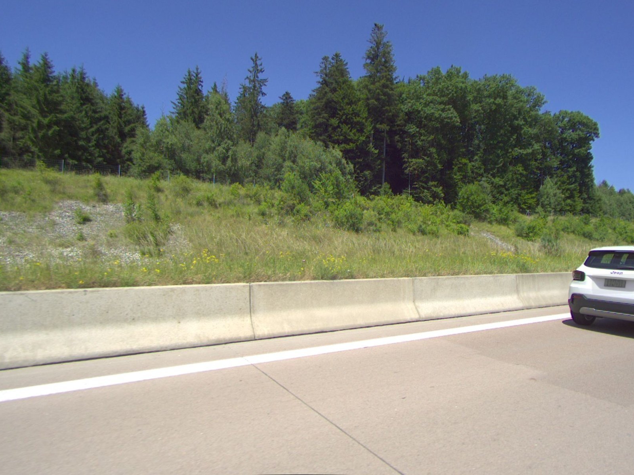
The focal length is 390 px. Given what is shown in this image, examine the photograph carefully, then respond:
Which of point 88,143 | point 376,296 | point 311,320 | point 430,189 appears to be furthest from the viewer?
point 430,189

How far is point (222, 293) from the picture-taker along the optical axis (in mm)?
5791

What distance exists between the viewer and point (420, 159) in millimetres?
70701

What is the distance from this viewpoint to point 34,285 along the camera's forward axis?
4.75m

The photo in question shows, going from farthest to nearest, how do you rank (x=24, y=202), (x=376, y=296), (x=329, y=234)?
(x=329, y=234)
(x=24, y=202)
(x=376, y=296)

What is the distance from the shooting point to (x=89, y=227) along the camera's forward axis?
2873 centimetres

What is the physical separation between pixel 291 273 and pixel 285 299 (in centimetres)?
56

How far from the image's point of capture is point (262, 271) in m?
6.60

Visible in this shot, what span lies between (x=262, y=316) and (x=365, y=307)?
2094mm

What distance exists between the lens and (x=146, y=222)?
29514mm

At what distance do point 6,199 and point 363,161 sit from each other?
49939mm

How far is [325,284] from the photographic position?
22.3 feet

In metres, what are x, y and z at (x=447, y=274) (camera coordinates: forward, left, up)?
(8.51, -2.80, -0.78)

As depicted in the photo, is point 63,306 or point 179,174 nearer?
point 63,306

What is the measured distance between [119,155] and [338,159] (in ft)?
110

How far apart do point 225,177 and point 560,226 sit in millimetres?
60575

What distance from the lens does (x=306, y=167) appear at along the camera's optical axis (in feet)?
174

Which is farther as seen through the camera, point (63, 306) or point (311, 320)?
point (311, 320)

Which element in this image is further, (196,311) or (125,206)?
(125,206)

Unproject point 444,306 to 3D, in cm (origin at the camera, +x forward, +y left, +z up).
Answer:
(817, -264, -139)

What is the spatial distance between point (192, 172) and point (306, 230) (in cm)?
2330

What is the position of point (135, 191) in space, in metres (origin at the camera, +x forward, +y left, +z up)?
(36.24, 17.09, 4.17)

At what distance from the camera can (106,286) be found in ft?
16.2
